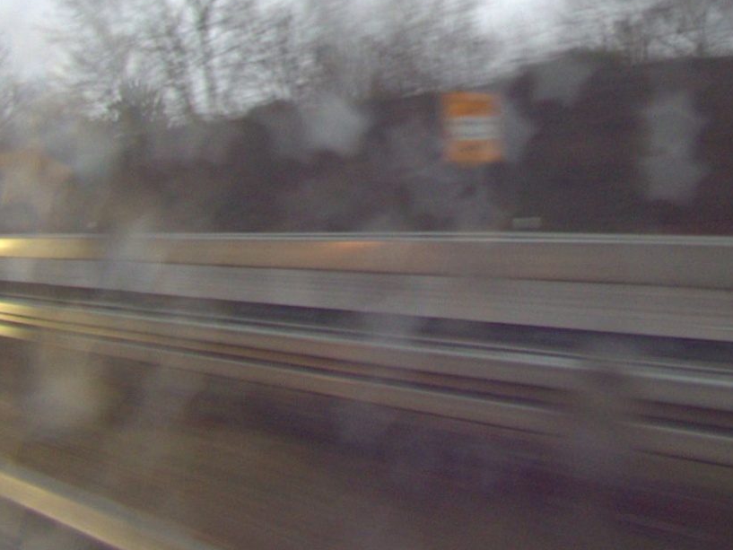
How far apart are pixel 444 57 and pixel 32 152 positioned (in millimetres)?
34290

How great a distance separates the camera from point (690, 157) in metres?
23.8

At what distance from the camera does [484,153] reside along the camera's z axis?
26193 millimetres

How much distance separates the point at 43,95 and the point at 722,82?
3572cm

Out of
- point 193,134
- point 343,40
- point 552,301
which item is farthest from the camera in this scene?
point 193,134

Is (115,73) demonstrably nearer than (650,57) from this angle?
No

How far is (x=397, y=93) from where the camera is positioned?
30.0 m

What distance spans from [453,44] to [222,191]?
43.8ft

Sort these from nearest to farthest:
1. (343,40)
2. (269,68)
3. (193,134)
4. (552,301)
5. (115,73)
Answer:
(552,301), (343,40), (269,68), (193,134), (115,73)

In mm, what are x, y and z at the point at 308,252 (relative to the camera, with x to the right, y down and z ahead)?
(-1943, -780, 30965)

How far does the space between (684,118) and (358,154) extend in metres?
10.4

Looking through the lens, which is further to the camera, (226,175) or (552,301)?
(226,175)

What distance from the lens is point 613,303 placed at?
3.63 meters

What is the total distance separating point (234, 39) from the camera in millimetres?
37026

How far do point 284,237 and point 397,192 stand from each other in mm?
5074

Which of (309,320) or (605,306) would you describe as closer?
(605,306)

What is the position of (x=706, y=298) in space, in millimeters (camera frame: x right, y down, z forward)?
(1295, 90, 3318)

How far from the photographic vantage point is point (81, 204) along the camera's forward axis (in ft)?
149

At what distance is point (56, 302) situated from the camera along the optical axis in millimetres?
8010

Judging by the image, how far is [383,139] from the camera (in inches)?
1229

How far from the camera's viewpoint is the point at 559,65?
28105 mm

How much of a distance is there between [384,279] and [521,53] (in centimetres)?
2306

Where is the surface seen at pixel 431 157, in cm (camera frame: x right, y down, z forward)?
(212, -369, 2861)
